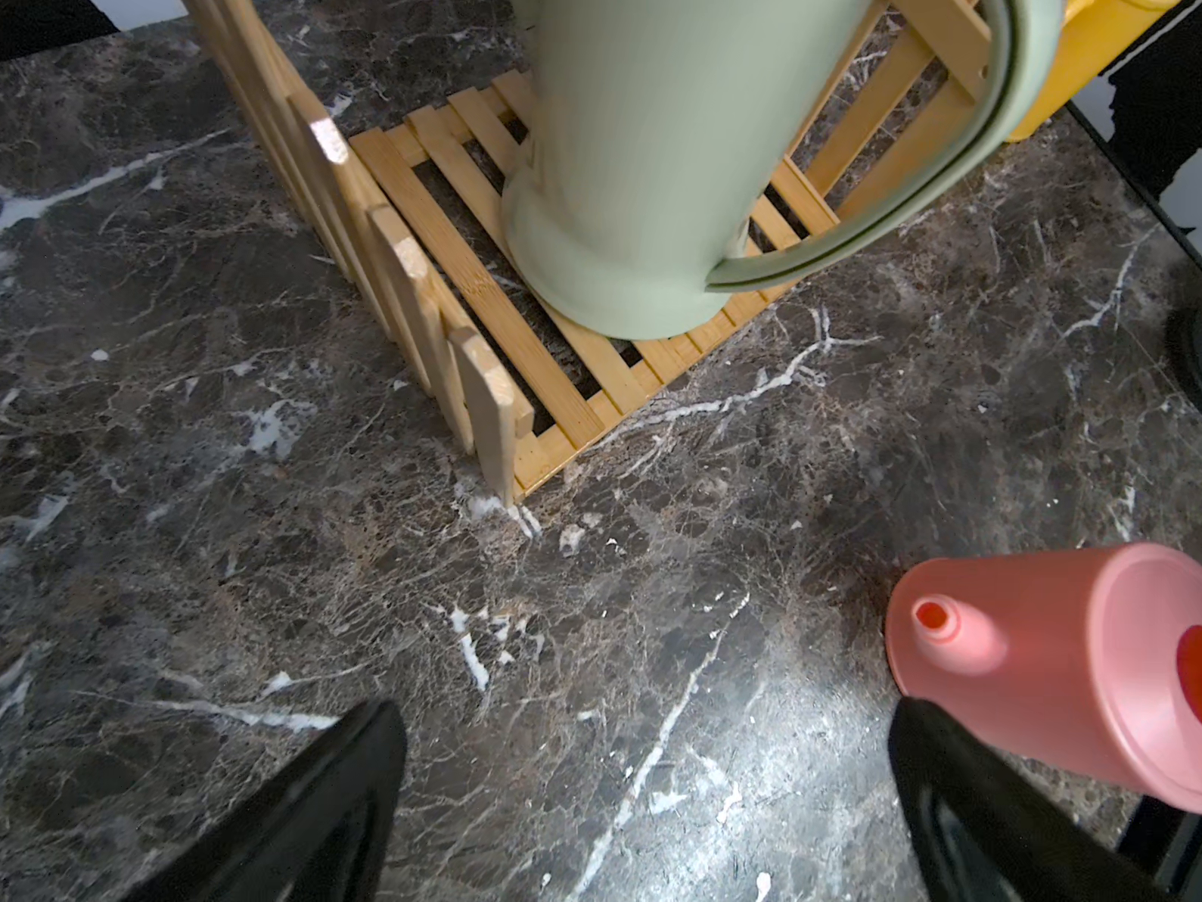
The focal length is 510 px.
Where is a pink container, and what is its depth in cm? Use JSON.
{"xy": [1088, 654], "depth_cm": 19.6}
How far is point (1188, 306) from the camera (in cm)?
45.5
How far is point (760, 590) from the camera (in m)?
0.29
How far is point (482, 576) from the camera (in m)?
0.26
